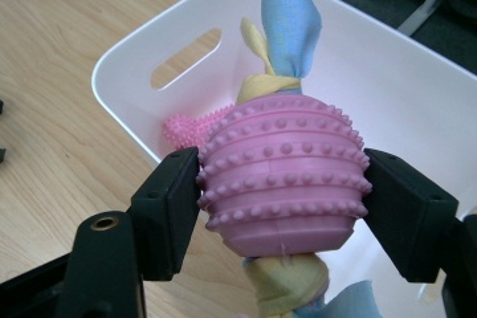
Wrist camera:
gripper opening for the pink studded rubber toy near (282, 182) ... 51 millimeters
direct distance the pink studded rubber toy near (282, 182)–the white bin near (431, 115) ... 209 millimeters
